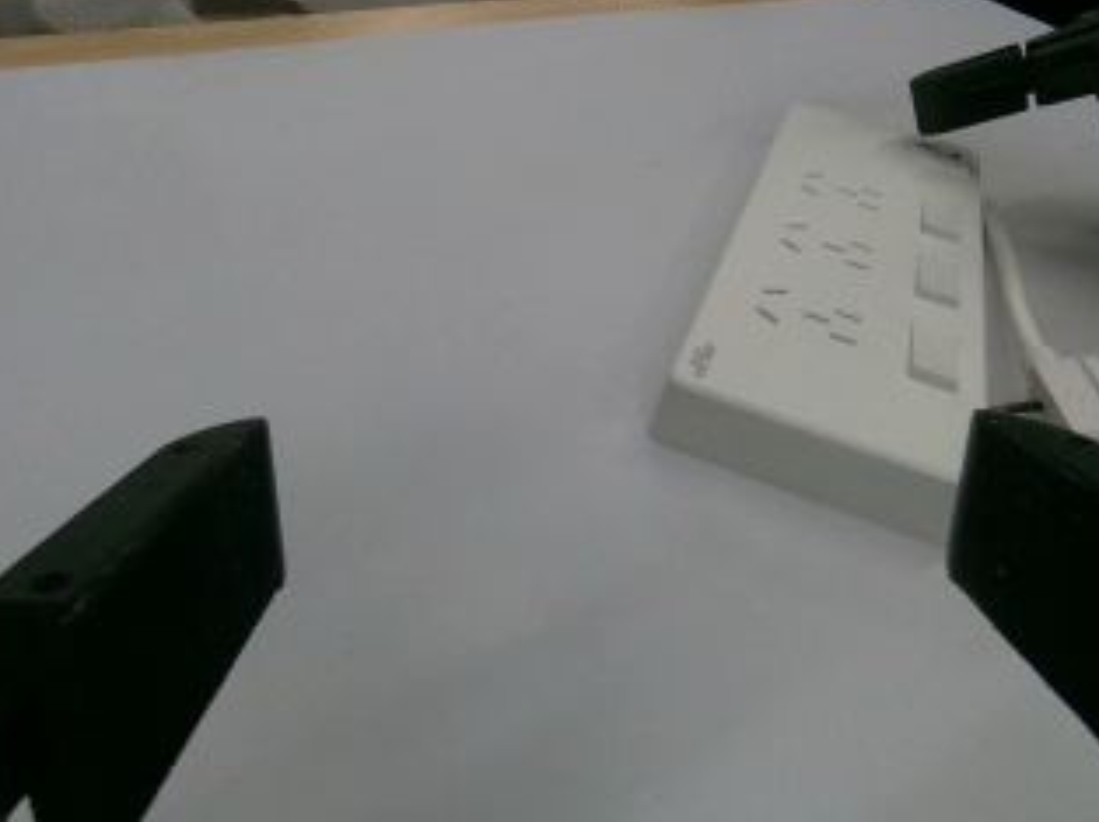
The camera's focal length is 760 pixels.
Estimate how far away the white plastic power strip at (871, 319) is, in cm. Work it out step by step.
Physical size ≈ 8.5 cm
Endpoints: (719, 269), (988, 358)
Size in the image = √((988 - 719)² + (358 - 269)²) = 283 px
Depth = focal length · physical size / size in the image = 760 · 8.5 / 283 = 22.8 cm
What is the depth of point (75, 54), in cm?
39.0
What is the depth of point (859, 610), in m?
0.19
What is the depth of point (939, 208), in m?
0.29
